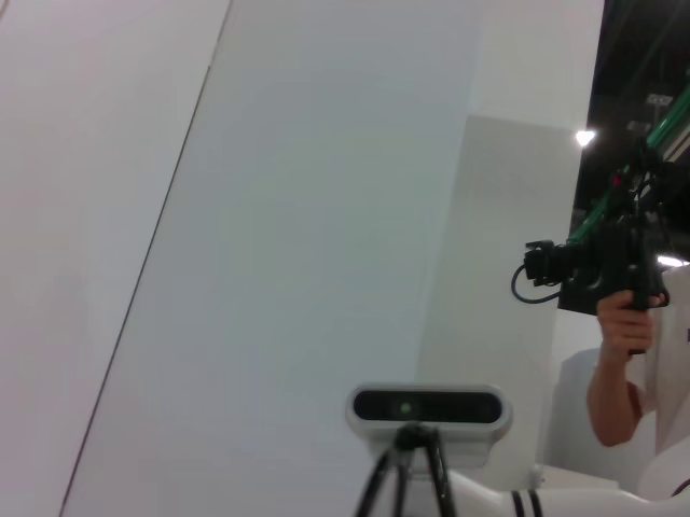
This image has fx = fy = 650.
Operator: Kindly provide the distance between pixel x=45, y=279 and pixel x=104, y=423. Measure in centimeters. Just the number.
Robot: 23.9
Operator: How far is pixel x=187, y=253 away from pixel x=485, y=72? Measure in centimeters. Just the number.
Robot: 140.3
Operator: Depth reading at pixel x=104, y=423? Measure in centimeters. Just the number.
Robot: 83.5
